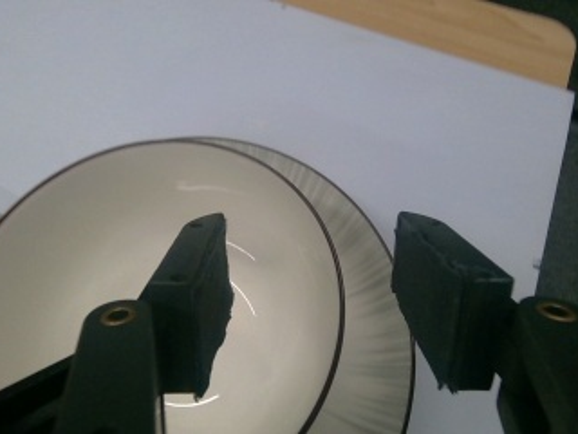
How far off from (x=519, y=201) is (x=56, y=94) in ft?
0.911

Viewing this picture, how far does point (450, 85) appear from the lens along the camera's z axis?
0.242 meters

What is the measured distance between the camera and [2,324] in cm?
12.1

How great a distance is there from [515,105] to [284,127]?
140mm

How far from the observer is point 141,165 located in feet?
0.440

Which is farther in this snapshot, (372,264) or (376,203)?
(376,203)

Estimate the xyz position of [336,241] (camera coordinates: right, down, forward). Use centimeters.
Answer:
(2.0, 1.0, 16.7)

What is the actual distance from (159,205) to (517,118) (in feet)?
0.691

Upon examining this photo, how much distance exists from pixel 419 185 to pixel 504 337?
0.495 ft

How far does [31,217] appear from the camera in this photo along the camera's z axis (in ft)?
0.412

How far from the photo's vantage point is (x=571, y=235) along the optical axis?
849mm

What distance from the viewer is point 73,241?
138 mm

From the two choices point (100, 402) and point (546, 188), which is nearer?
point (100, 402)

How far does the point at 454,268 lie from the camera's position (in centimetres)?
7.4

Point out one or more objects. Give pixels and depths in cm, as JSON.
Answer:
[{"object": "plate", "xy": [372, 299], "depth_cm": 15.8}, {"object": "bowl", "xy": [74, 252], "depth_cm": 14.0}]

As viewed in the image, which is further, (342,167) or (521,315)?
(342,167)

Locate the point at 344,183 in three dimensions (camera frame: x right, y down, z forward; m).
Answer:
(0.029, -0.018, 0.213)

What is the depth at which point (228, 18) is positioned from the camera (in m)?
0.269
